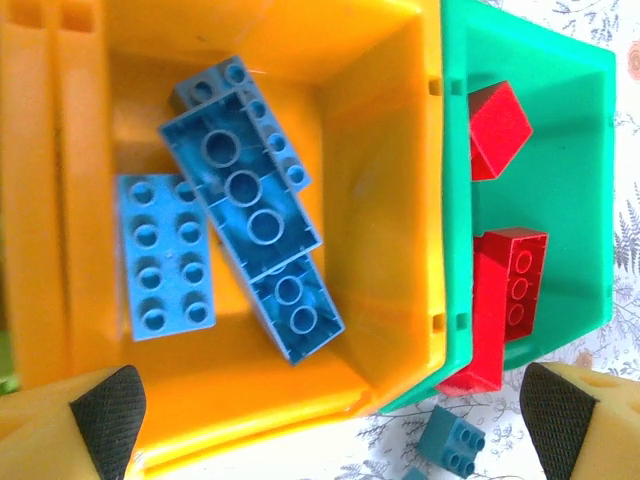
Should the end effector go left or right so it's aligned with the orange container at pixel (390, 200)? right
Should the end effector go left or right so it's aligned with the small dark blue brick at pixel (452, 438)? right
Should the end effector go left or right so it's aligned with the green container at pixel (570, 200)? right
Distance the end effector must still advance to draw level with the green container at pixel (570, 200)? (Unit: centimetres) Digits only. 13.8
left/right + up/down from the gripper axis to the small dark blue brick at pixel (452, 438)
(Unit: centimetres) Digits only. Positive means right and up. [7.8, -14.3]
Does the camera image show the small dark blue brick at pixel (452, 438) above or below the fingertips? below
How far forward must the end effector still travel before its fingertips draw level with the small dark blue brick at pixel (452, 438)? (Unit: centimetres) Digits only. 9.3
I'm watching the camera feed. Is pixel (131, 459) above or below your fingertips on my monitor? below
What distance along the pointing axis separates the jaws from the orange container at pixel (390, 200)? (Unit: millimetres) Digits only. 83
